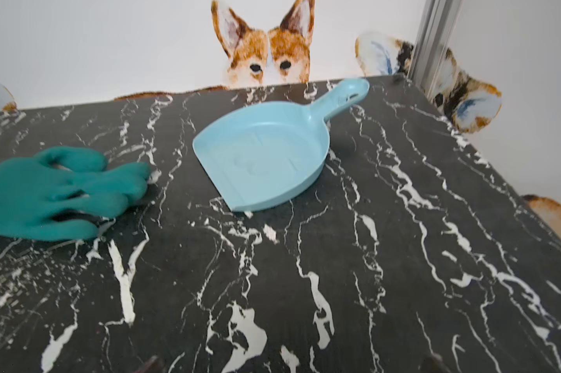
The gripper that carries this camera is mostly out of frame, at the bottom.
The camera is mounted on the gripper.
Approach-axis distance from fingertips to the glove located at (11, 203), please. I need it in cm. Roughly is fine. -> 15 centimeters or so.
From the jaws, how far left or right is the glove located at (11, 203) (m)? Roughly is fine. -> Best guess: 0.25 meters to the left.
